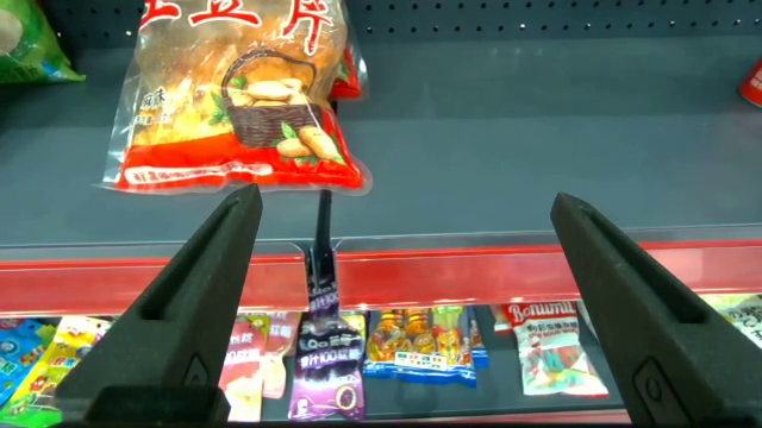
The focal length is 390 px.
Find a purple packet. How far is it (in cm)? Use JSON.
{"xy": [326, 392], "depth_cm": 56.8}
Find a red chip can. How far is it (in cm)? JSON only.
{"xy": [750, 88], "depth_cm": 35.4}
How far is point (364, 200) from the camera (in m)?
0.27
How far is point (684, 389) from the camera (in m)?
0.07
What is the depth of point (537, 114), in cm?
33.9
